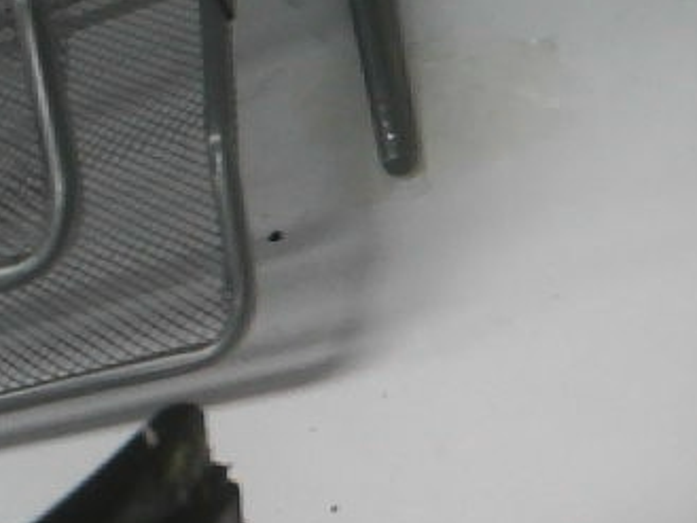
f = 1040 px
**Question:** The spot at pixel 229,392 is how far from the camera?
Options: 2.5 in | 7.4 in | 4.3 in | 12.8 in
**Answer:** 12.8 in

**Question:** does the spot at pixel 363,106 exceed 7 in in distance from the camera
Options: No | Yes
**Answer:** Yes

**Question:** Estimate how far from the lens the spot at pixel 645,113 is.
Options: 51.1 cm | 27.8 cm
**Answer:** 27.8 cm

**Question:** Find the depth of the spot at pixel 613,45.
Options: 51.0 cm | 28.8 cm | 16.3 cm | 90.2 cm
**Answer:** 28.8 cm

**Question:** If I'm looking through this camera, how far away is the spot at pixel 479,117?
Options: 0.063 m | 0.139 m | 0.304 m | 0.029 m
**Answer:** 0.304 m

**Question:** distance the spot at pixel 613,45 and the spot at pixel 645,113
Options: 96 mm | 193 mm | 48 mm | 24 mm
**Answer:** 24 mm

